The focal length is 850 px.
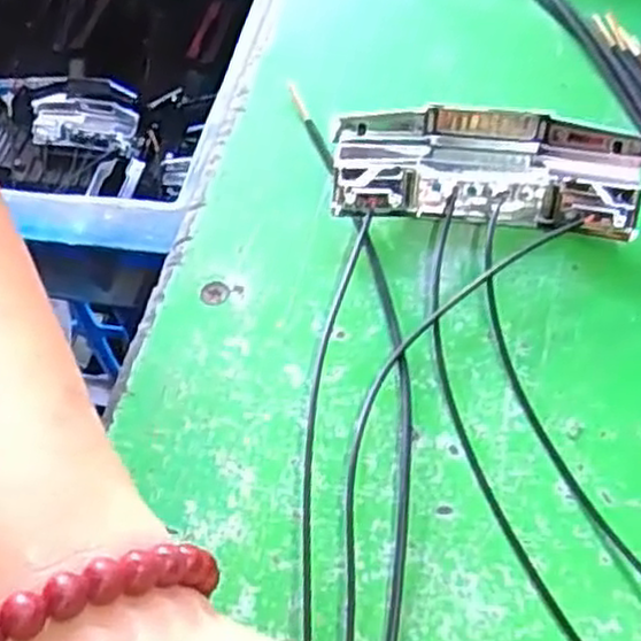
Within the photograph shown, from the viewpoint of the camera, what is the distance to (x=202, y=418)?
0.820 ft

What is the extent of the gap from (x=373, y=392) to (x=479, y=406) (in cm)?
3.1

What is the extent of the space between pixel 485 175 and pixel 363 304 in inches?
2.48

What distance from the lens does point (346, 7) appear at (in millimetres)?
348

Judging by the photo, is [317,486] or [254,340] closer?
[317,486]

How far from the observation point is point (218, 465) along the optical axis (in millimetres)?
242

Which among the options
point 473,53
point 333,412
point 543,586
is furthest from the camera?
point 473,53

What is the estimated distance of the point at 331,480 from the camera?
0.239 meters

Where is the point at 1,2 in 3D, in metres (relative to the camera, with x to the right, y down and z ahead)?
(-0.368, -0.366, 0.944)

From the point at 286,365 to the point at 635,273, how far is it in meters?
0.114

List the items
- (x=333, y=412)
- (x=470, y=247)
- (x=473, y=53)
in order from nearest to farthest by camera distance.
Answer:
(x=333, y=412) → (x=470, y=247) → (x=473, y=53)

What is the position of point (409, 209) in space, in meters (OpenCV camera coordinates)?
(0.030, -0.037, 0.286)

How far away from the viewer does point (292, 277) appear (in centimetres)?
27.5

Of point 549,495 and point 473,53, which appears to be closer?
point 549,495

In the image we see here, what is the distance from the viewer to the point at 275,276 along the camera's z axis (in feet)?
0.904

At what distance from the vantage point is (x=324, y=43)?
0.335m

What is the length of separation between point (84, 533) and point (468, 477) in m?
0.113

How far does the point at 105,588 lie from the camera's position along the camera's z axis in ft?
0.513

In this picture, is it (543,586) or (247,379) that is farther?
(247,379)

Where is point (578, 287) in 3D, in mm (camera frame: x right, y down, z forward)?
(81, -10, 271)

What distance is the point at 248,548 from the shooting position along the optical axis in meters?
0.229

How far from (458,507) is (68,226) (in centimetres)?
17.9

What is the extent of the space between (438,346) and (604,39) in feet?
0.493
